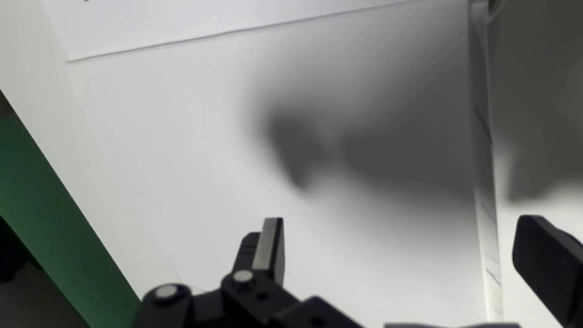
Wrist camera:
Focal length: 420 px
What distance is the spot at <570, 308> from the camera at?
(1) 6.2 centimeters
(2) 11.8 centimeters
(2)
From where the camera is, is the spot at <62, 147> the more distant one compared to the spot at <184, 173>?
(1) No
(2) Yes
(2)
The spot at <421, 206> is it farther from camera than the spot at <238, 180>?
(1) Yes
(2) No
(2)
